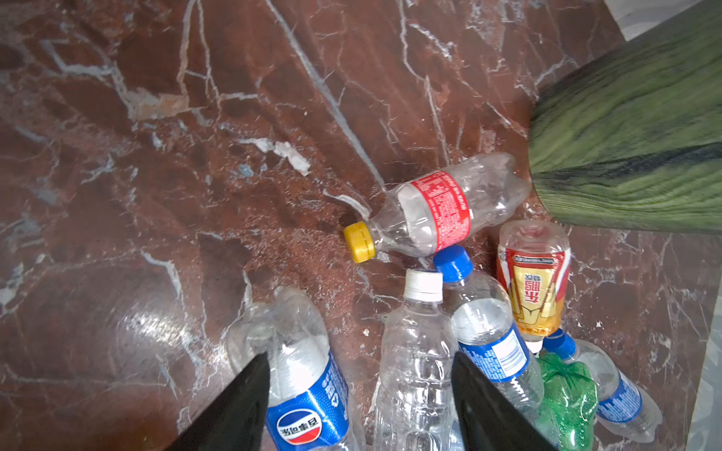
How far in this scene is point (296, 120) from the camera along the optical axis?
206mm

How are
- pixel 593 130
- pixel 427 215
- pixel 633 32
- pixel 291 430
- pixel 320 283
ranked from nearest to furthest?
1. pixel 291 430
2. pixel 427 215
3. pixel 320 283
4. pixel 593 130
5. pixel 633 32

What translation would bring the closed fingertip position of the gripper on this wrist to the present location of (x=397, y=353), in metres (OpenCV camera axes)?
(0.029, 0.041, 0.099)

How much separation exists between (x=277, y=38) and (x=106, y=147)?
13.8cm

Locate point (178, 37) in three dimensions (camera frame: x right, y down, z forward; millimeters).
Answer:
(-125, -121, 175)

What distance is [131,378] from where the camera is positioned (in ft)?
0.540

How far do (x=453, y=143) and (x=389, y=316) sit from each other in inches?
7.02

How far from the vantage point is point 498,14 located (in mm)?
295

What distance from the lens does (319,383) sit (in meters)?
0.155

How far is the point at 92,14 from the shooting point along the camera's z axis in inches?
6.20

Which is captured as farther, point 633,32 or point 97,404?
point 633,32

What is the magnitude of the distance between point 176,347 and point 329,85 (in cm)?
21.9

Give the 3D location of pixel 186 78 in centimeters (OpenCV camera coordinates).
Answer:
(-12.1, -9.5, 17.7)

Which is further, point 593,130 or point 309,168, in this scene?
point 593,130

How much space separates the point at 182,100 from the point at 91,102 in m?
0.049

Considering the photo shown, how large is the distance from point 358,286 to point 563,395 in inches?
9.42

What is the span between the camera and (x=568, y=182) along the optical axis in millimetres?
286

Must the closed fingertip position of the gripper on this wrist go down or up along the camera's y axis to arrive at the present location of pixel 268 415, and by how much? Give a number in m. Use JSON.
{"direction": "down", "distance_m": 0.057}

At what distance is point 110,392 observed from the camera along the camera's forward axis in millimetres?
161

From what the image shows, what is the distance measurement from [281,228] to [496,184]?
0.178 m

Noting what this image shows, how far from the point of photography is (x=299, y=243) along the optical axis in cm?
20.6

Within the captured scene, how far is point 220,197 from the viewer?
0.185m

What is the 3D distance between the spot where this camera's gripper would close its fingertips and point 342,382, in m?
0.101

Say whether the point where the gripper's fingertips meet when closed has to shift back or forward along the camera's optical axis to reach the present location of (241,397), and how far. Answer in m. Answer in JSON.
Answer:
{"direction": "back", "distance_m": 0.021}

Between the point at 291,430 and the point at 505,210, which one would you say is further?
the point at 505,210

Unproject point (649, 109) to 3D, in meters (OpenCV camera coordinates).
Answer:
(0.248, -0.092, 0.217)

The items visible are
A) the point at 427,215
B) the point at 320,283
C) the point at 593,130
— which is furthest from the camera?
the point at 593,130
